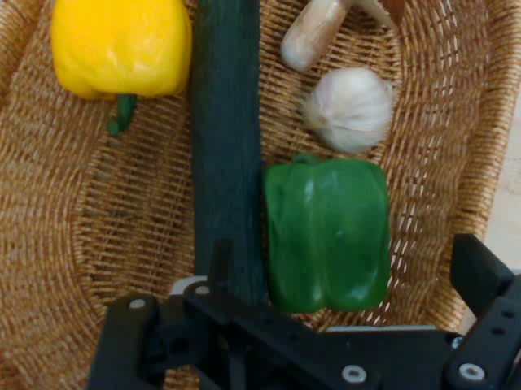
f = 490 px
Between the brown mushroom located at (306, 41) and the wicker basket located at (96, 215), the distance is 17 cm.
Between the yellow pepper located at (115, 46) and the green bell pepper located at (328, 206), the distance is 14 cm.
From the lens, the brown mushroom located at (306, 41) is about 29 cm away.
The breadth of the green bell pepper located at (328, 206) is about 6 cm.
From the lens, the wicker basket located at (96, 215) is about 31 cm away.
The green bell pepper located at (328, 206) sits 24 cm from the camera.
